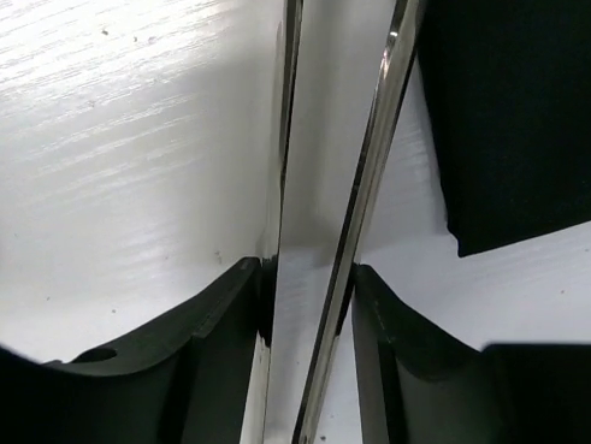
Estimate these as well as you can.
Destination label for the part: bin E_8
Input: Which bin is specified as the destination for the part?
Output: The specified destination is bin E_8.
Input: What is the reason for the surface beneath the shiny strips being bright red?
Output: It is white, not red.
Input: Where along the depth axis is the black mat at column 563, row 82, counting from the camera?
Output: around 12.6 centimetres
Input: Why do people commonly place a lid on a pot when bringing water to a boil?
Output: A lid retains heat, so the water boils sooner.
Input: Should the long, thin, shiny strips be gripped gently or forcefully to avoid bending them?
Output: Gently
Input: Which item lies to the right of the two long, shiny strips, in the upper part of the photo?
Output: A flat black item
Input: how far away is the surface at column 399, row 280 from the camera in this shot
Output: around 16.3 centimetres
